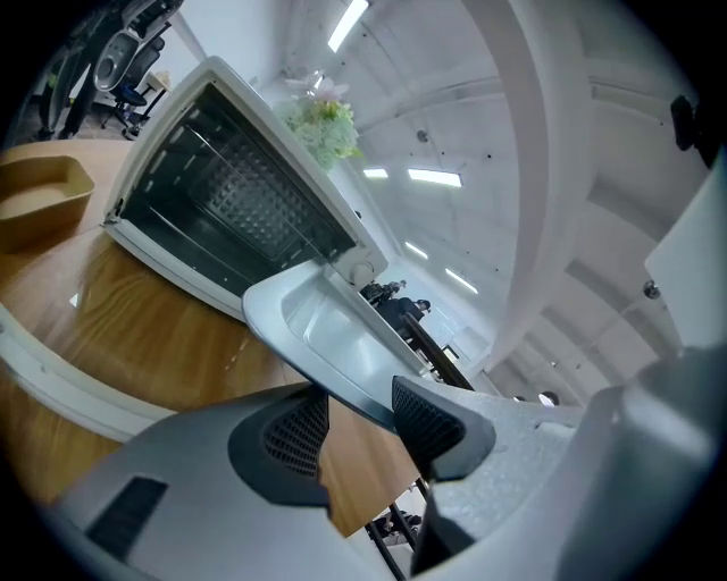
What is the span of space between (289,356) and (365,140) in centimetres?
544.1

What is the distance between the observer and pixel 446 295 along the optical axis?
538.4cm

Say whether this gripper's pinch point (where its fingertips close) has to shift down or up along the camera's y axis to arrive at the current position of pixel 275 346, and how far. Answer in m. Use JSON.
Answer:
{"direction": "up", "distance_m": 0.030}

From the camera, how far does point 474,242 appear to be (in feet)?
12.095

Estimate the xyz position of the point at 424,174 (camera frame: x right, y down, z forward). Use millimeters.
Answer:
(1068, -2023, 2493)

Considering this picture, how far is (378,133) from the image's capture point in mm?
3174

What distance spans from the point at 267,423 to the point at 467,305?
239.56 inches

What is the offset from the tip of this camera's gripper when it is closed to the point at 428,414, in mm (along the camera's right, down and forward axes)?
(22, 1, -45)

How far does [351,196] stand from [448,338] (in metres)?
5.161

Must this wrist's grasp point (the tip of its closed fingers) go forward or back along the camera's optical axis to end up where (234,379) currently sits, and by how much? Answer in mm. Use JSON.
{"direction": "forward", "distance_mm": 83}

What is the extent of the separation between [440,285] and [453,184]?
4006 mm

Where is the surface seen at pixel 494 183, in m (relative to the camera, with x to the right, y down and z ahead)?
(2.231, -1.843, 2.167)

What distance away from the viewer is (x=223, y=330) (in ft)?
0.739

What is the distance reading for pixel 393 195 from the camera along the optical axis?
4.927 m

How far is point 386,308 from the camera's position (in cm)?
182.5

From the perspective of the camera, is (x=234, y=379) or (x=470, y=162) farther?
(x=470, y=162)

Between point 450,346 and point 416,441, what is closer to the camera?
point 416,441

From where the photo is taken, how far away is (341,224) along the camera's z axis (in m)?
0.249

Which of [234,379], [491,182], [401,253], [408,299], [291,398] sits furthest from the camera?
[401,253]

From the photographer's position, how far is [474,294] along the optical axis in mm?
4898

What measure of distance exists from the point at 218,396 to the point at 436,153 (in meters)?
4.060

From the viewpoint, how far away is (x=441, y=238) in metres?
4.744

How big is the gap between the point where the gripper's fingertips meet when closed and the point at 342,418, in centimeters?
29.8

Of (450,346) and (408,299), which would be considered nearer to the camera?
(408,299)

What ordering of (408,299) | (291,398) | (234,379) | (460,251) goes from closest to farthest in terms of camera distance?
(291,398)
(234,379)
(408,299)
(460,251)

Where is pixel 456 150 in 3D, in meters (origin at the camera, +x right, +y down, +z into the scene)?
(1.636, -2.472, 2.248)

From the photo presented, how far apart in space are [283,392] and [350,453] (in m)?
0.316
